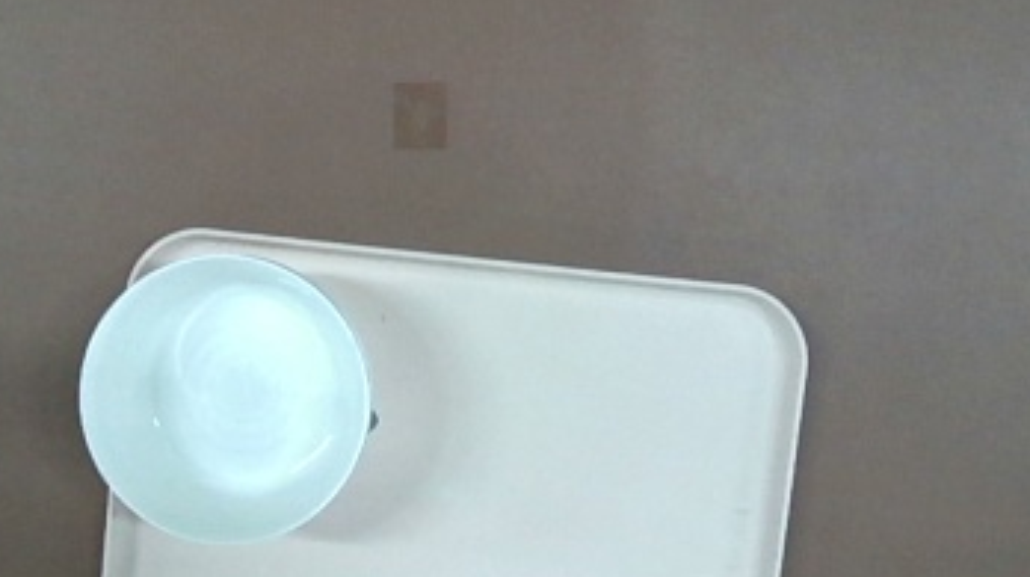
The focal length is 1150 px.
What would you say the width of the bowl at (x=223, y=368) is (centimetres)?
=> 11.8 centimetres
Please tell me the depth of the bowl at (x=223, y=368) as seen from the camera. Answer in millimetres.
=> 505 millimetres
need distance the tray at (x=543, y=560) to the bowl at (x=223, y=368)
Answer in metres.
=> 0.169 metres
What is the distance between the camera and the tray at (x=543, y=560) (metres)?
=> 0.525 metres
